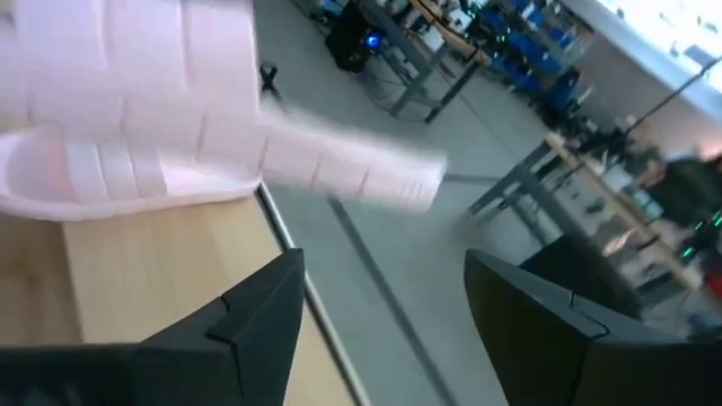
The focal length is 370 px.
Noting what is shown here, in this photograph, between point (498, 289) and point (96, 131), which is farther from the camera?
point (96, 131)

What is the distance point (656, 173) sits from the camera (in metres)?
2.347

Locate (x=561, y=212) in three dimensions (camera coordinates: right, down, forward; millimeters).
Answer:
(1377, 77, 2496)

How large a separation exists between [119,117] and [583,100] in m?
5.713

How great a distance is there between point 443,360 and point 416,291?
1.224 ft

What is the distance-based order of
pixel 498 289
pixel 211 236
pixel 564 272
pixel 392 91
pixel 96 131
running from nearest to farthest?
1. pixel 498 289
2. pixel 96 131
3. pixel 211 236
4. pixel 564 272
5. pixel 392 91

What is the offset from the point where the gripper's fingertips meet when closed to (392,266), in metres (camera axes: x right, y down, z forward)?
(0.173, 0.341, 1.927)

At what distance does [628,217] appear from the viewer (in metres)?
2.244

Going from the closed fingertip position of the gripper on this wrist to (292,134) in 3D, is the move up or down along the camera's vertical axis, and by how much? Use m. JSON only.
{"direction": "up", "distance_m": 0.045}

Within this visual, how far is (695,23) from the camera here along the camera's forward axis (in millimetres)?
3955

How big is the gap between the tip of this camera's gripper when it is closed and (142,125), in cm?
9.7

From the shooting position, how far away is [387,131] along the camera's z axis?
3.127 metres

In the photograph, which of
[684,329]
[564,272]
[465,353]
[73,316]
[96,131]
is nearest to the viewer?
[96,131]

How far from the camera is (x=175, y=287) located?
13.08 inches

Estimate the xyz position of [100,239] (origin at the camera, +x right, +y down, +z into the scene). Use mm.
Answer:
(-227, 34, 323)

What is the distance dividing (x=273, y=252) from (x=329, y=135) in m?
0.287

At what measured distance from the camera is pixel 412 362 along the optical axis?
167.7 cm

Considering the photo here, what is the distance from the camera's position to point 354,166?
167 millimetres

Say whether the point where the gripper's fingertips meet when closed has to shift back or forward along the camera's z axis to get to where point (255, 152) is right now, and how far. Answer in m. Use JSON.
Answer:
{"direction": "forward", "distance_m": 0.037}

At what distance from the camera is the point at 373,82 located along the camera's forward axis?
138.68 inches

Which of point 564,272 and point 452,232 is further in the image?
point 452,232

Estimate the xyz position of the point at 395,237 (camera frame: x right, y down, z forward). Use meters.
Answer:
(0.221, 0.217, 2.223)

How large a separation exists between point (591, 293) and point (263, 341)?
2.500 meters

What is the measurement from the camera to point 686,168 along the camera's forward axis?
238.5 cm

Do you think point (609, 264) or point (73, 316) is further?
point (609, 264)

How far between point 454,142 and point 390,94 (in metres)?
0.857

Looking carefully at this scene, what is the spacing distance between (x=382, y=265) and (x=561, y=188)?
5.001 ft
